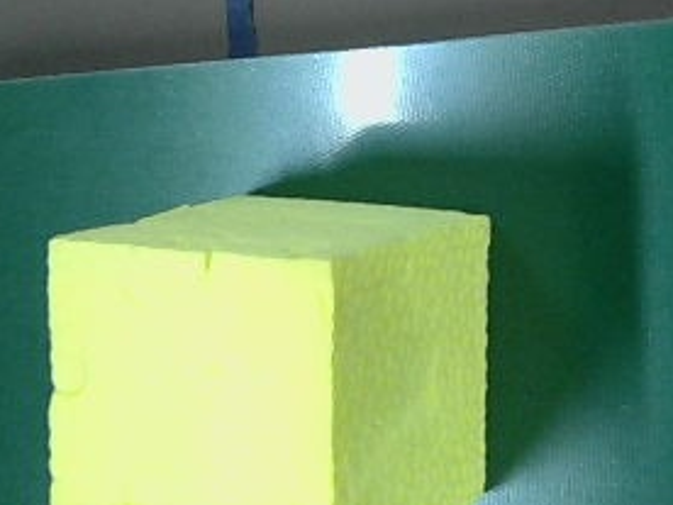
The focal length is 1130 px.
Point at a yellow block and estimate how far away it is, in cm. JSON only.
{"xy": [271, 359], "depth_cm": 19.4}
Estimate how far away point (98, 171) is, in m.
0.273
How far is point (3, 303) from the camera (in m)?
0.287
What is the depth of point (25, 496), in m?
0.285
